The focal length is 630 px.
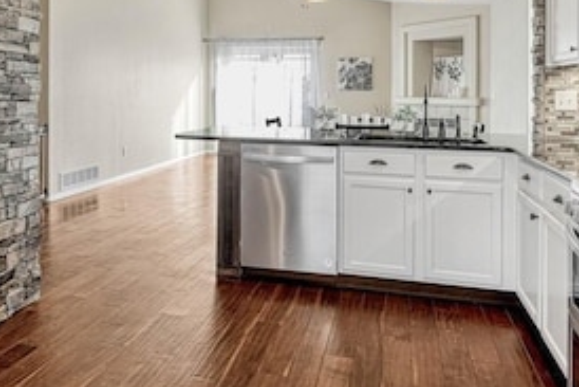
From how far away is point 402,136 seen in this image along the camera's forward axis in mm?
4039

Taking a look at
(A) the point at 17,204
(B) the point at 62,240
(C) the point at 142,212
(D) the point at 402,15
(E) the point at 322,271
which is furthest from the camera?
(D) the point at 402,15

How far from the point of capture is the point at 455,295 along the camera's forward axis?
390cm

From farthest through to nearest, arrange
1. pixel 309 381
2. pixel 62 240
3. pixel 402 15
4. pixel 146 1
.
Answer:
pixel 402 15, pixel 146 1, pixel 62 240, pixel 309 381

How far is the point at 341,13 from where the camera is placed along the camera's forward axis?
10.9 meters

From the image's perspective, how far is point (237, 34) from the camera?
36.8 feet

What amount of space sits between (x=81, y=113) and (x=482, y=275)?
4.94m

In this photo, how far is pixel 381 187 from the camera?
3.82 m

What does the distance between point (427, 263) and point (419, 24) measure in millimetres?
7616

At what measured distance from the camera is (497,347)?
10.8 ft

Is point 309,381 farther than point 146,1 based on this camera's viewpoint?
No

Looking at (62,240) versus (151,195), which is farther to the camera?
(151,195)

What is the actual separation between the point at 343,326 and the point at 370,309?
1.05 feet

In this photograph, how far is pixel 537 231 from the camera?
311 cm

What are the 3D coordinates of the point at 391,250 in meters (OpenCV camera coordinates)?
(0.58, 0.31, 3.87)

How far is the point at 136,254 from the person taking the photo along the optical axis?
15.3ft

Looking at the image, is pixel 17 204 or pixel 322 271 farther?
pixel 322 271

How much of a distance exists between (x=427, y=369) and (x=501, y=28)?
23.0 ft

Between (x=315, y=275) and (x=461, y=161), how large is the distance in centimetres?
113

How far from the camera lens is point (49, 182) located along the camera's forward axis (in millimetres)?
6436

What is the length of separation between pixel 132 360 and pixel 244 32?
9.07 m

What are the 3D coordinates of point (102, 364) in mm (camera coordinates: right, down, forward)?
(-845, 752, 2880)

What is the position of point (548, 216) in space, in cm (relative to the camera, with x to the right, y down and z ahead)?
(111, 8, 291)
